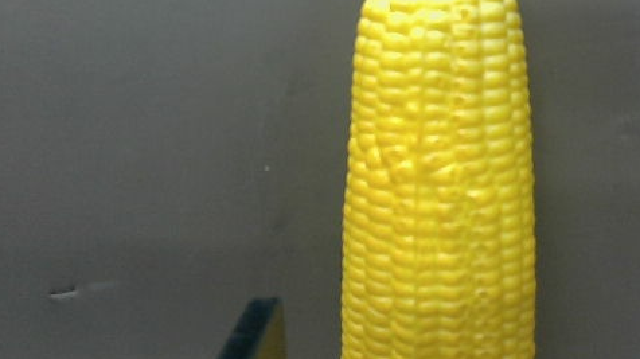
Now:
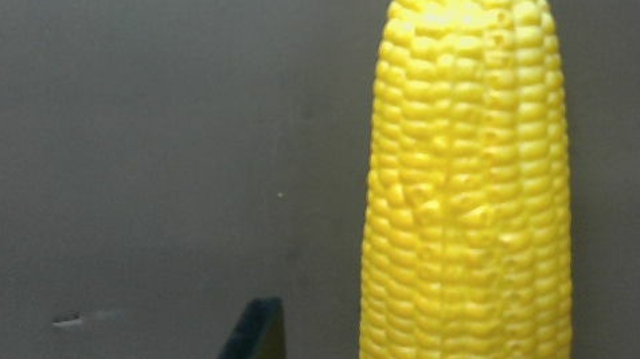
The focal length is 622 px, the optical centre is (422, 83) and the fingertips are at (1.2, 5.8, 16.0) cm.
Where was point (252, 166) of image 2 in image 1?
[240, 141]
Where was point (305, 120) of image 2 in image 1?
[290, 97]
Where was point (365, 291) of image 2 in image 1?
[346, 250]
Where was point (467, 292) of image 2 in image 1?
[438, 243]
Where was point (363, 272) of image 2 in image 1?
[344, 233]
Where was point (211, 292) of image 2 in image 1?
[202, 267]
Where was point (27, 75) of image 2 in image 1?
[28, 58]
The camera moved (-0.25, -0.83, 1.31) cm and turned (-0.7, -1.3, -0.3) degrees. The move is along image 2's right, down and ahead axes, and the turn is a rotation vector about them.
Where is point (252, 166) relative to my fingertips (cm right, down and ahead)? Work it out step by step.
Match in image 1: (240, 141)
Lens distortion: small
Corrected for the turn = (240, 141) rotated by (0.7, 1.3, 0.3) degrees = (255, 132)
Parallax in y = 132 - 166 = -34 px
Pixels from centre = 132 - 83 = 49 px
Depth = (focal length * move down - pixels from centre * move ahead) / parallax = (622 * (-0.83) - 49 * 1.31) / (-34) = (-516.26 - 64.19) / (-34) = -580.45 / (-34) = 17.1 cm
Right of the camera = (x - centre x) * depth / focal length = (252 - 422) * 17.1 / 622 = -4.7 cm
Down from the camera = (y - centre y) * depth / focal length = (166 - 83) * 17.1 / 622 = 2.3 cm
From the fingertips = (right, down, depth) - fingertips = (-4.7, 2.3, 17.1) - (1.2, 5.8, 16.0) = (-5.9, -3.5, 1.1) cm
Between the fingers? no
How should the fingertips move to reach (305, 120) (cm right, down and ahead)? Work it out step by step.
Match in image 1: (290, 97)
Lens distortion: small
Corrected for the turn = (290, 97) rotated by (0.7, 1.3, 0.3) degrees = (305, 89)
Parallax in y = 89 - 120 = -31 px
Pixels from centre = 89 - 83 = 6 px
Depth = (focal length * move down - pixels from centre * move ahead) / parallax = (622 * (-0.83) - 6 * 1.31) / (-31) = (-516.26 - 7.86) / (-31) = -524.12 / (-31) = 16.9 cm
Right of the camera = (x - centre x) * depth / focal length = (305 - 422) * 16.9 / 622 = -3.2 cm
Down from the camera = (y - centre y) * depth / focal length = (120 - 83) * 16.9 / 622 = 1.0 cm
From the fingertips = (right, down, depth) - fingertips = (-3.2, 1.0, 16.9) - (1.2, 5.8, 16.0) = (-4.4, -4.8, 0.9) cm
Between the fingers? no
